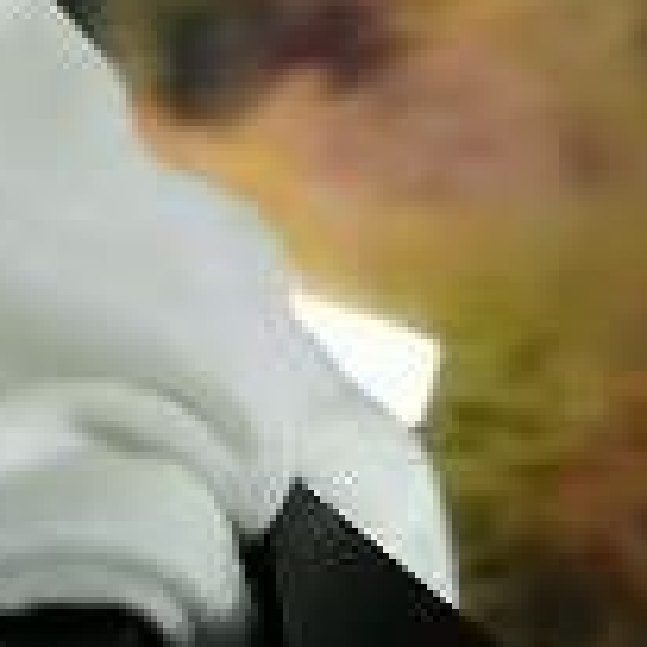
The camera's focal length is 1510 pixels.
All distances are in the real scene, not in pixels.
The point at (530, 361) and the point at (543, 568) sit about 0.066 meters from each other.
The point at (405, 361) and the point at (612, 285) sit about 0.087 meters from each other.
The point at (499, 172) and the point at (474, 405) sit about 0.075 meters from each other.
From the lens, the point at (530, 361) is about 0.491 meters away.
